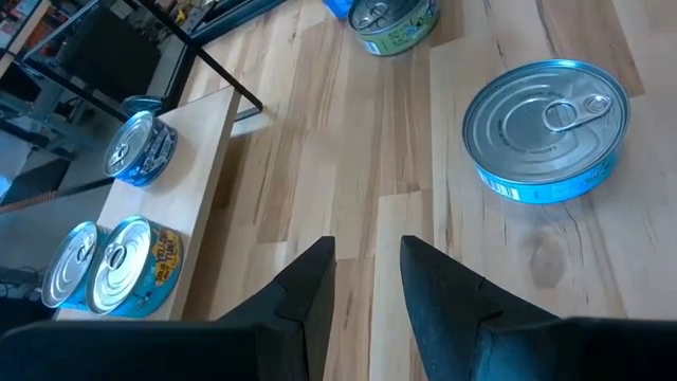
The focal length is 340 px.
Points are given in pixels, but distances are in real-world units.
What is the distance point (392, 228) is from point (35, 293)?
2965 mm

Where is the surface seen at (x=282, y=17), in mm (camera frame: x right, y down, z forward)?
(-83, -251, 486)

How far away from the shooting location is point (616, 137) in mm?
175

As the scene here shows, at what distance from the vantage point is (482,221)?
0.224 meters

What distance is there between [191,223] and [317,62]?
0.739 ft

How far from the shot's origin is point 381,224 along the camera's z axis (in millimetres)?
263

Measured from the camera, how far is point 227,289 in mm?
319

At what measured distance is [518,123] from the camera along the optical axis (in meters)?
0.207

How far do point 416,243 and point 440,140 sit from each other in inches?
7.30

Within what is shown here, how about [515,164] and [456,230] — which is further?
[456,230]

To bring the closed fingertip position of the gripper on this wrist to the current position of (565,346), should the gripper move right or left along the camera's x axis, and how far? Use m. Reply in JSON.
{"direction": "right", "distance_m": 0.016}

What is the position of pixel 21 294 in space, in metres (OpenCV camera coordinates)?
(-2.092, 0.663, 2.224)

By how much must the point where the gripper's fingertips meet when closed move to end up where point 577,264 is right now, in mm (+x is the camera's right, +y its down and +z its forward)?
(121, 20, 78)

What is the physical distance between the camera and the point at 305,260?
0.278ft

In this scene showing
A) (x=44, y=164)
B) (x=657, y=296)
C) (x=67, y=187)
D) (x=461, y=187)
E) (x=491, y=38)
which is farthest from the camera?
(x=44, y=164)

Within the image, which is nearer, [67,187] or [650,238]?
[650,238]

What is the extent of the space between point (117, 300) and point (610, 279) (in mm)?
336

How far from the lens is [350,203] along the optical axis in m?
0.287

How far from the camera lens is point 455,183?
0.805 ft

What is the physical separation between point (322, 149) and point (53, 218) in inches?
141.62

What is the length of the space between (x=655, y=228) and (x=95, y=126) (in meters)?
4.065

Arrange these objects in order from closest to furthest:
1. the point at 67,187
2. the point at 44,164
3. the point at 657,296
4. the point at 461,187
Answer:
the point at 657,296, the point at 461,187, the point at 67,187, the point at 44,164

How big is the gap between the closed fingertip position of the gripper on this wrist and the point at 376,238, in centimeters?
15.3

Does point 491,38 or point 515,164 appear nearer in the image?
point 515,164

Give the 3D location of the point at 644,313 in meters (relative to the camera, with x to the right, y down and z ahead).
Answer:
(0.148, 0.059, 0.166)

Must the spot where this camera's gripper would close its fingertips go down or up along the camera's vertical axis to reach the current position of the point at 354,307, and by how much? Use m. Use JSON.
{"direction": "down", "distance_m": 0.063}

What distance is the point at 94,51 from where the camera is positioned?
110.19 inches
